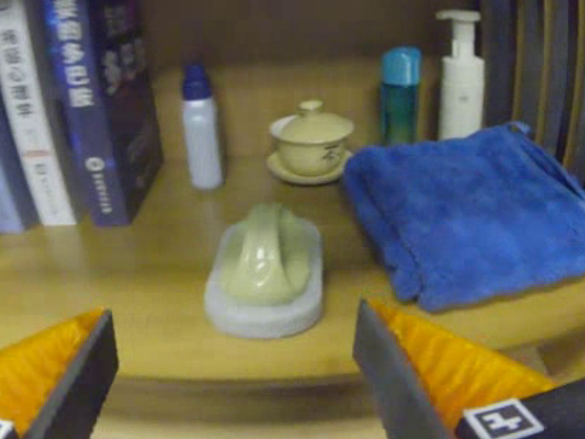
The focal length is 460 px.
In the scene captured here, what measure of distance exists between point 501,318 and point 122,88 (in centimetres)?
36.5

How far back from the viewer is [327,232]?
1.250 feet

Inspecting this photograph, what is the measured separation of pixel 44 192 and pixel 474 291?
0.359 metres

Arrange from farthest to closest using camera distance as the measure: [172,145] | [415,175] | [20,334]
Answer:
[172,145] > [415,175] > [20,334]

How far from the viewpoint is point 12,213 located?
0.373 meters

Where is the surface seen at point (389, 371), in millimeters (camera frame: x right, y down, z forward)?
(29, 51, 127)

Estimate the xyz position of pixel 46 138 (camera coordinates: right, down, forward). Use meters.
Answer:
(-0.206, -0.072, 0.346)

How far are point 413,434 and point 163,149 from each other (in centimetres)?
46.8

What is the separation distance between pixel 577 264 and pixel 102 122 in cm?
37.5

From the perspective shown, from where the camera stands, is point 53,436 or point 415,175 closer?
point 53,436

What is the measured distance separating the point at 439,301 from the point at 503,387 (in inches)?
7.21

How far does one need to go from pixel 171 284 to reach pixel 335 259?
0.122m

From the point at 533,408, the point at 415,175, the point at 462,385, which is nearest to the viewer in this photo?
the point at 533,408

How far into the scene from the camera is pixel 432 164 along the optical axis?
351 mm

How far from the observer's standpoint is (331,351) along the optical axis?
0.879 ft

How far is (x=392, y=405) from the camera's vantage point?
0.396 feet

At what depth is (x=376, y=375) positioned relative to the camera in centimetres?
13.9

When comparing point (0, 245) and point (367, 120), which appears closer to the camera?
point (0, 245)

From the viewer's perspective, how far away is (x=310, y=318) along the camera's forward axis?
0.918 ft

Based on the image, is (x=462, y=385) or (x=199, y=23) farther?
(x=199, y=23)

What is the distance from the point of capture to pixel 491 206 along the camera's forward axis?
301 millimetres

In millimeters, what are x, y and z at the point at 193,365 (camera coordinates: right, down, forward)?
(-55, 101, 260)

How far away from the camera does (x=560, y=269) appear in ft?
0.906
